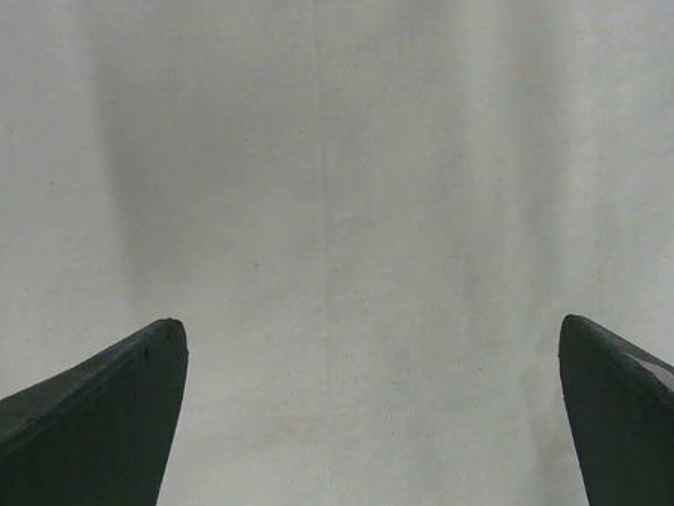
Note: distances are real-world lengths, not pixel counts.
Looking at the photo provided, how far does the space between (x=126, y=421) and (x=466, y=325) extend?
0.144 m

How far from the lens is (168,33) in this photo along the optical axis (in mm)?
204

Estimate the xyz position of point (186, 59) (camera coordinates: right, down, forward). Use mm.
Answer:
(-47, -61, 206)

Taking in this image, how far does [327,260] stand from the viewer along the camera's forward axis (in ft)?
0.735

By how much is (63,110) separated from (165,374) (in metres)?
0.110

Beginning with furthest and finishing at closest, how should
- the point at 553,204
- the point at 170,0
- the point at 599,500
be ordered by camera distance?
the point at 553,204, the point at 170,0, the point at 599,500

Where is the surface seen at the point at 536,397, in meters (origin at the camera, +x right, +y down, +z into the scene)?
(0.076, 0.055, 0.243)

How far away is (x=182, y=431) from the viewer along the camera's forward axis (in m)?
0.235

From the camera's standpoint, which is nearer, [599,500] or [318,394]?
[599,500]

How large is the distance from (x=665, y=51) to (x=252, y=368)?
181 mm

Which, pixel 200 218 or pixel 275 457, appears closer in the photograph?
pixel 200 218

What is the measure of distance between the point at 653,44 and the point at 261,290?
158mm

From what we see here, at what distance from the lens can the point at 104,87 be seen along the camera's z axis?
0.206m

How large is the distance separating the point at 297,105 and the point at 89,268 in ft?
0.286

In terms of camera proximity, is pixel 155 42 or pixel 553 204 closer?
pixel 155 42

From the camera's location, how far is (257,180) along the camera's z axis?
0.216m

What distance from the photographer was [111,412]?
110 mm

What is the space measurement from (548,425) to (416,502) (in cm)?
5.9

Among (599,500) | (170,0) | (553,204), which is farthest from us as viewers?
(553,204)

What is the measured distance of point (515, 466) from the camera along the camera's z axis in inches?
9.80

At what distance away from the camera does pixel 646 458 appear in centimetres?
9.8

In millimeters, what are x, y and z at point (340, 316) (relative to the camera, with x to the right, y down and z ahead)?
(1, 22, 229)

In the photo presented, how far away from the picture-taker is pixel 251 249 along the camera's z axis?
8.71 inches
